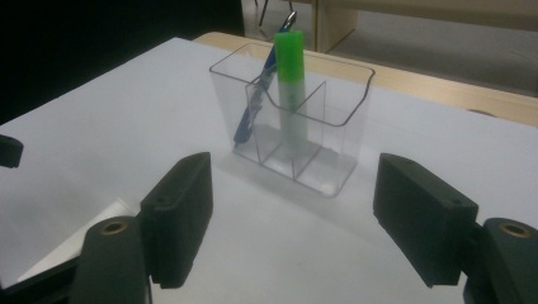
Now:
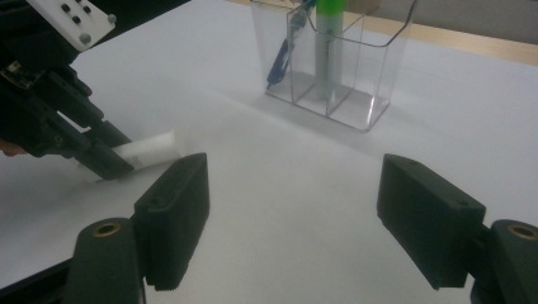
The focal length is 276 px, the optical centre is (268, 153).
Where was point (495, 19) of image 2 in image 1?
[460, 43]
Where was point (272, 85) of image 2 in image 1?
[239, 144]
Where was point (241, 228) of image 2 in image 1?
out of view
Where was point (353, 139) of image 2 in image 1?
[321, 205]
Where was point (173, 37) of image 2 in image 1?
[141, 85]
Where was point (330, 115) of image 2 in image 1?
[297, 178]
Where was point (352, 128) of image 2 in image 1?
[320, 192]
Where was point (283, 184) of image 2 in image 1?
[248, 262]
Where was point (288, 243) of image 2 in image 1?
out of view
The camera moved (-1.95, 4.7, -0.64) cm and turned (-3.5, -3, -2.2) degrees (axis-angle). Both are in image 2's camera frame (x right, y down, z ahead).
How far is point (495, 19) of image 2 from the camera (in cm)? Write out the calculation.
Same point in image 1: (460, 43)
Lens distortion: small
Without the rotation = (460, 43) rotated by (3.5, 3, 2.2) degrees = (493, 26)
Parallax in y = 26 − 19 = 7 px, too small to triangulate
Estimated depth ≈ 172.7 cm
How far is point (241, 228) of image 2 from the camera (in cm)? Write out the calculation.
Same point in image 1: out of view, so can't triangulate
Estimated depth ≈ 20.7 cm
